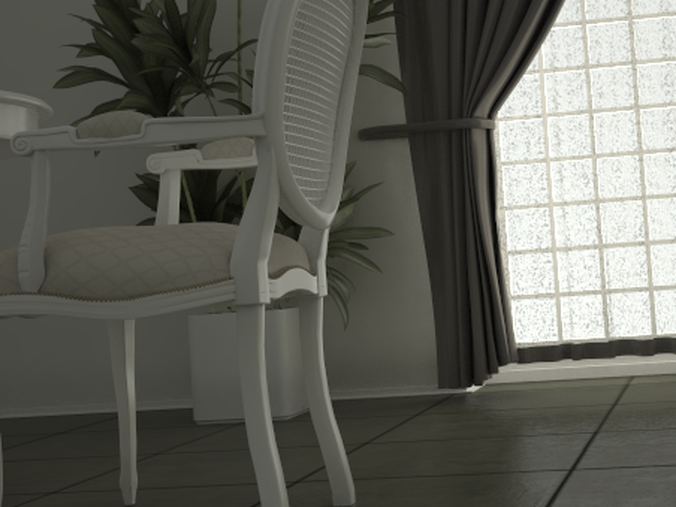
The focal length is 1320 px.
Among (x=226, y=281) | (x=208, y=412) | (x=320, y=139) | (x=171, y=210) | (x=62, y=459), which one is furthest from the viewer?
(x=208, y=412)

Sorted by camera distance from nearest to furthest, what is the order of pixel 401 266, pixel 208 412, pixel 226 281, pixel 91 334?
1. pixel 226 281
2. pixel 208 412
3. pixel 401 266
4. pixel 91 334

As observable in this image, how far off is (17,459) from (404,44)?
1.88m

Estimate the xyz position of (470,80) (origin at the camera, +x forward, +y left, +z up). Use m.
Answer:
(4.44, -0.45, 0.59)

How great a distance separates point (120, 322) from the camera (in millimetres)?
2844

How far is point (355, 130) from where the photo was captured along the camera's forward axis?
4850mm

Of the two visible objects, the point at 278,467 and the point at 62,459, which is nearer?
the point at 278,467

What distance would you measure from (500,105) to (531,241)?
0.51 m

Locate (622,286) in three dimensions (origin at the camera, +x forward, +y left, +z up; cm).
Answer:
(456, -99, -12)

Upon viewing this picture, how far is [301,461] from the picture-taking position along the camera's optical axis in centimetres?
332

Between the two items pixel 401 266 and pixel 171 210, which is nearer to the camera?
pixel 171 210

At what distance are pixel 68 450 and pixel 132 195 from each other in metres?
1.38

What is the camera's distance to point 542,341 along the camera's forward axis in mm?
4599

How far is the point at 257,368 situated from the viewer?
229cm

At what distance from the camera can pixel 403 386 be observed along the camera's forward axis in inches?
189

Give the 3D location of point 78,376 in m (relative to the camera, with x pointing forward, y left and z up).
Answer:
(5.16, 0.97, -0.46)

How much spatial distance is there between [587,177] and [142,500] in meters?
2.22

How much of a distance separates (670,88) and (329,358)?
1.57 m

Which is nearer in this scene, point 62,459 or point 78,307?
point 78,307

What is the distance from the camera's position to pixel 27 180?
17.1ft

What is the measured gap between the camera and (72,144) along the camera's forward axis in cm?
227

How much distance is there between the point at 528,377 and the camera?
16.1 feet

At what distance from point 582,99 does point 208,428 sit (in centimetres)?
169
